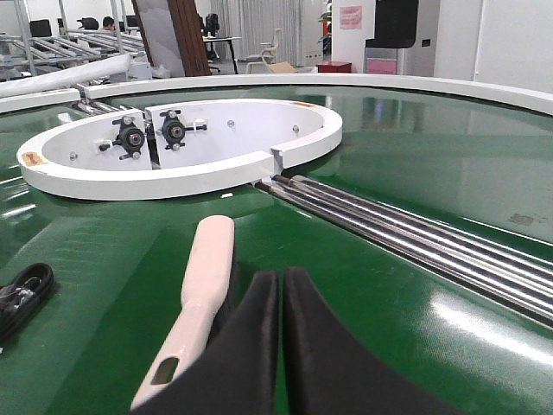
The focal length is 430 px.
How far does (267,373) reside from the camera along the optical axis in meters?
0.071

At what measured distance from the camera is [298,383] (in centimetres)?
7.8

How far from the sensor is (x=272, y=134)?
3.714ft

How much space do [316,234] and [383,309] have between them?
0.506 feet

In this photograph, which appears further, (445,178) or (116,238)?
(445,178)

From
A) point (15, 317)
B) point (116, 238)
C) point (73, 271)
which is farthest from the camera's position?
point (116, 238)

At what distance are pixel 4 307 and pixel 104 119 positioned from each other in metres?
0.708

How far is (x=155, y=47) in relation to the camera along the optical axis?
7.362ft

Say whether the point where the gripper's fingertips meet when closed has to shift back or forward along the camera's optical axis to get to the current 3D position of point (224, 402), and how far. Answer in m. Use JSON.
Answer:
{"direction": "back", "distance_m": 0.060}

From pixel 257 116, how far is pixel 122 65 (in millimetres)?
1025

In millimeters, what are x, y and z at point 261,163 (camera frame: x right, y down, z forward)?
(-27, -47, 684)

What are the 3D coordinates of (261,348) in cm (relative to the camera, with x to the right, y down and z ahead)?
(-0.3, 2.8, 7.8)

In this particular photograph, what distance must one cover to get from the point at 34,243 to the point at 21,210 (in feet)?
0.419

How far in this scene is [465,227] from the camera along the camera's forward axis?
1.727 feet

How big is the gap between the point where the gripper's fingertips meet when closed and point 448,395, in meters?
0.241

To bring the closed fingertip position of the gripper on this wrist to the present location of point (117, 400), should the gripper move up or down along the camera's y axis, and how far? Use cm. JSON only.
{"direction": "down", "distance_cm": 11.9}

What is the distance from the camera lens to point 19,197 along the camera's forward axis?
0.678 meters

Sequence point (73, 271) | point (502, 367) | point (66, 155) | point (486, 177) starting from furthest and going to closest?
point (66, 155) → point (486, 177) → point (73, 271) → point (502, 367)

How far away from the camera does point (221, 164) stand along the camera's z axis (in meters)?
0.666

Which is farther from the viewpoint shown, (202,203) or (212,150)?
(212,150)

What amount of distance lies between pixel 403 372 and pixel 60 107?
1384 mm

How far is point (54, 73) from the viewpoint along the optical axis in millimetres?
1841

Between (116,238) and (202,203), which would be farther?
(202,203)

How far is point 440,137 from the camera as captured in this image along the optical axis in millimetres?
897

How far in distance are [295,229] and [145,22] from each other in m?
2.048

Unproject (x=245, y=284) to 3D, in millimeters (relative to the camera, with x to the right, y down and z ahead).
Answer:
(-33, 93, 434)

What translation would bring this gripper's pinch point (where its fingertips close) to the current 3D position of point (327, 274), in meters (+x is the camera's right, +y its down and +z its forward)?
(0.050, 0.054, 0.321)
